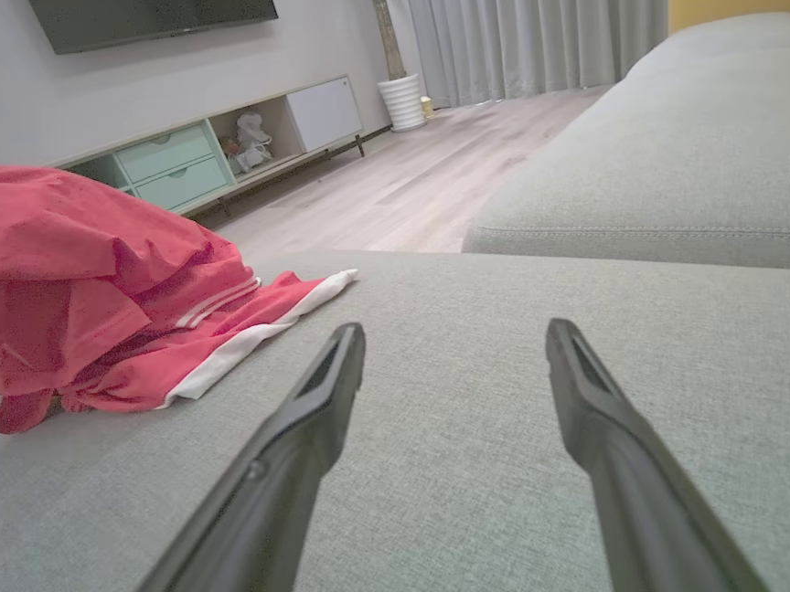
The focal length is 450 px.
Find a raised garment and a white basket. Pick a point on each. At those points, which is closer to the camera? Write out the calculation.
Raised garment: pixel (64, 281), depth ≈ 30.6 cm
White basket: pixel (403, 102), depth ≈ 338.8 cm
Compare the depths: 30.6 < 338.8
Closer to the camera: raised garment
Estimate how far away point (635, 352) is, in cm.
25.1
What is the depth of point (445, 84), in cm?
394.2
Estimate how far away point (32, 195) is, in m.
0.31
